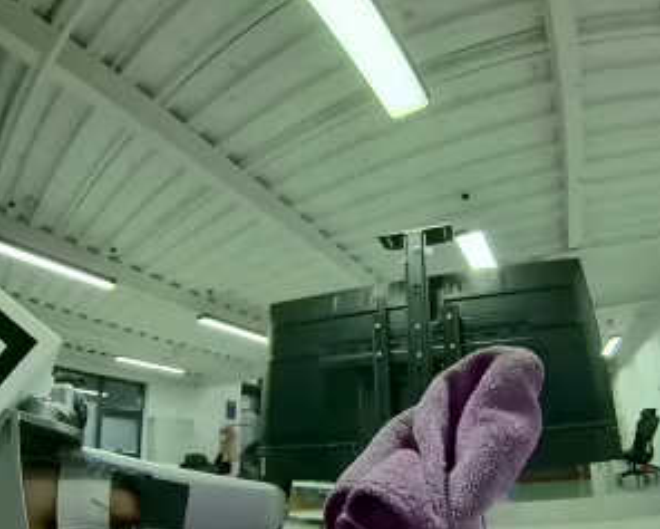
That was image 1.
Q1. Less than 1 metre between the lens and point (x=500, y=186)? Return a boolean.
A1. False

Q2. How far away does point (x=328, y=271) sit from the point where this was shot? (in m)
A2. About 3.26 metres

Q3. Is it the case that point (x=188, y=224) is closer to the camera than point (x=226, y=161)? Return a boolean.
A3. False

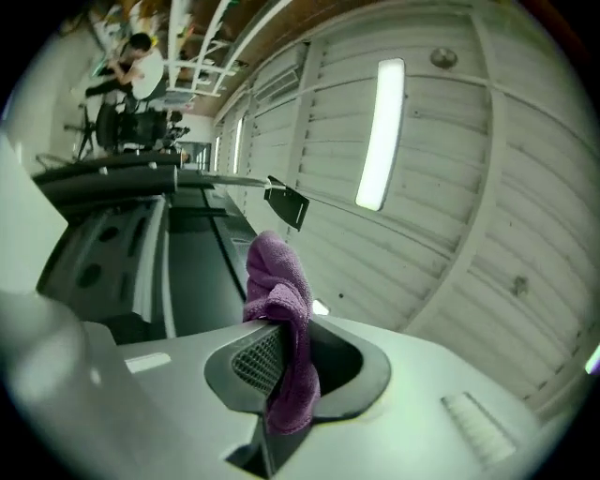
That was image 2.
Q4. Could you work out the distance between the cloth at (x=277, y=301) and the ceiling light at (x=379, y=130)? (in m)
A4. About 1.17 metres

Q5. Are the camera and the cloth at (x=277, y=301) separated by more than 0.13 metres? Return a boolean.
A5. False

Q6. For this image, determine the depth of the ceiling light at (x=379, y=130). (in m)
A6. About 0.74 metres

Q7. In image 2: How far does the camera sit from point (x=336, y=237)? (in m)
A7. About 1.61 metres

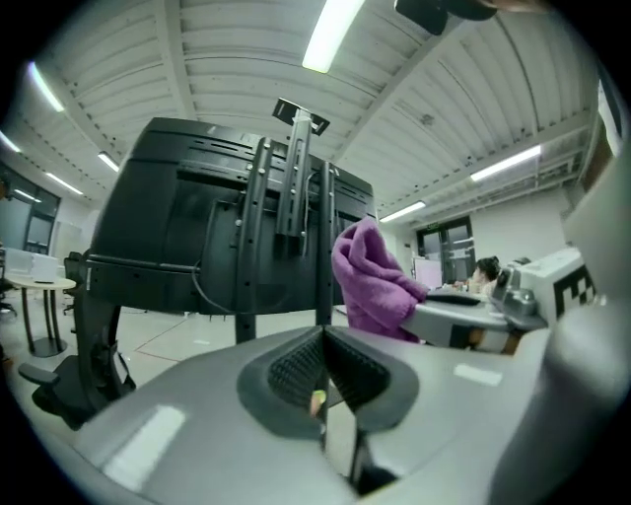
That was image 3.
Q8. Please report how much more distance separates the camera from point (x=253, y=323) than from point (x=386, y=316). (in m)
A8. About 0.17 metres

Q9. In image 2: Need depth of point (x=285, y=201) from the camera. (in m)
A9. About 0.49 metres

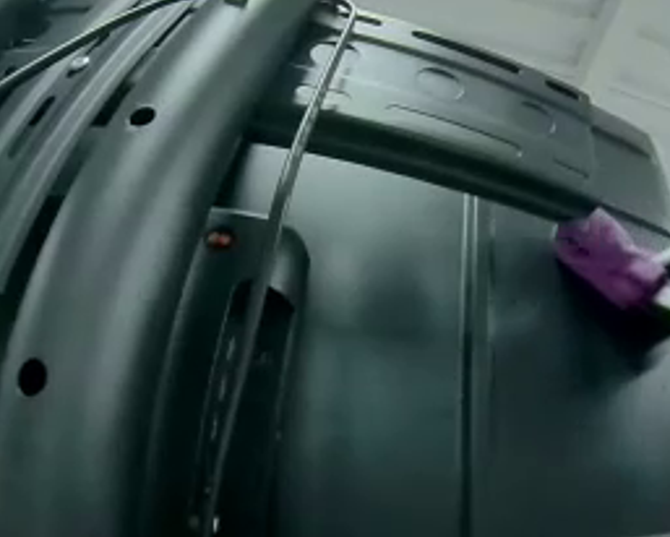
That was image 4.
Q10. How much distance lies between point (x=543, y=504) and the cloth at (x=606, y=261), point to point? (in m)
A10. About 0.19 metres

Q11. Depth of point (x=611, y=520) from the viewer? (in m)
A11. About 0.18 metres

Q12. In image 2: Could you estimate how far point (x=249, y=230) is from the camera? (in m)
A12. About 0.39 metres

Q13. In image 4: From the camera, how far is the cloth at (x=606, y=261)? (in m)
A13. About 0.25 metres

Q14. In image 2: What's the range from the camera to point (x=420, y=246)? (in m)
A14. About 0.98 metres

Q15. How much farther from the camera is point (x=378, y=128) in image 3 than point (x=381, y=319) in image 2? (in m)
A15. 0.20 metres

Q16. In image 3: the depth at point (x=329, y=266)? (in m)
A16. About 0.40 metres

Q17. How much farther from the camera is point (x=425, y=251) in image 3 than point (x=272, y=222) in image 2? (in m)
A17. 1.76 metres

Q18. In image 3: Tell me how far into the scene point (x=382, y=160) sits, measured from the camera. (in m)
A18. About 2.02 metres

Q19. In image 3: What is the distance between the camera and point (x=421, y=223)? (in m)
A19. About 4.11 metres

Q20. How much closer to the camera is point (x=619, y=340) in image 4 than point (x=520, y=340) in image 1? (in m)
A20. 0.57 metres

